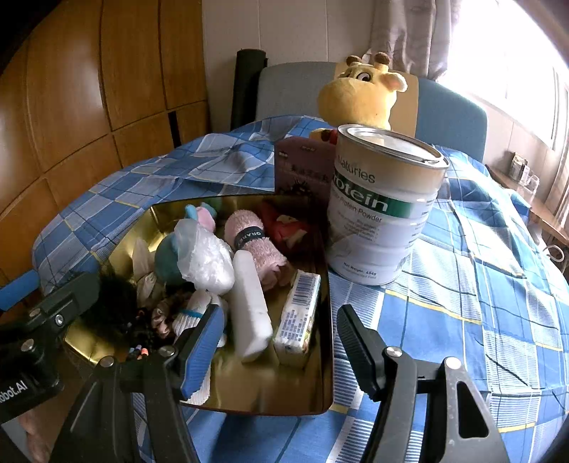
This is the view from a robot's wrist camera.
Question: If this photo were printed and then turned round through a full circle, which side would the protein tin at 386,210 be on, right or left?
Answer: Right.

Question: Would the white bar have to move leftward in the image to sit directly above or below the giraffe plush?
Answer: No.

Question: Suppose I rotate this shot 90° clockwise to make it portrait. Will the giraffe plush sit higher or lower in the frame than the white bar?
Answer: Lower.

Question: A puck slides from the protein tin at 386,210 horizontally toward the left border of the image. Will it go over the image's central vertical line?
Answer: Yes.

